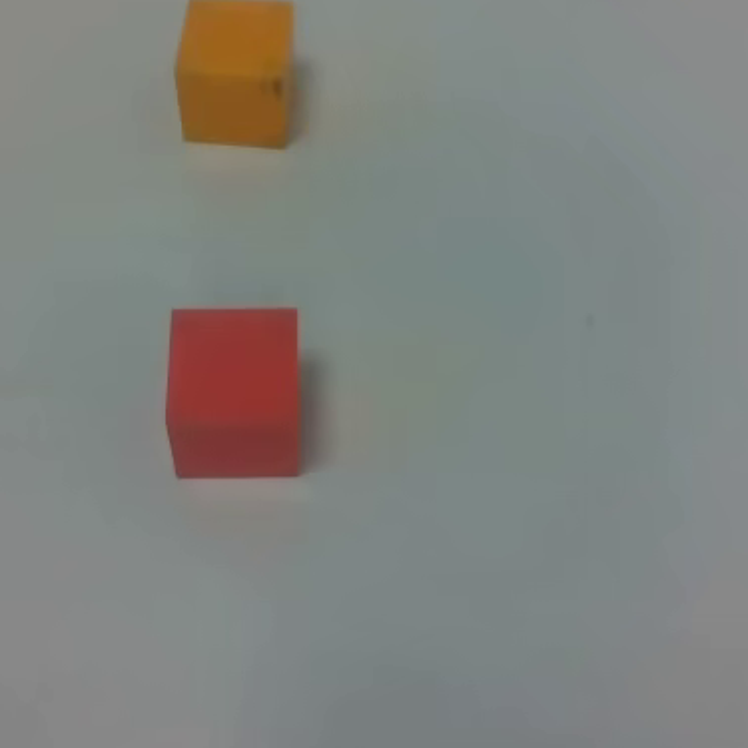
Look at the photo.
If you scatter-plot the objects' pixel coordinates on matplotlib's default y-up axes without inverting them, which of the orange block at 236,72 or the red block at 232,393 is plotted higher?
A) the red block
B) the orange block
A)

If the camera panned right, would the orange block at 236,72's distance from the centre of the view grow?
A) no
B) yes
B)

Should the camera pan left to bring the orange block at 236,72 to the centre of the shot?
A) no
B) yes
B)

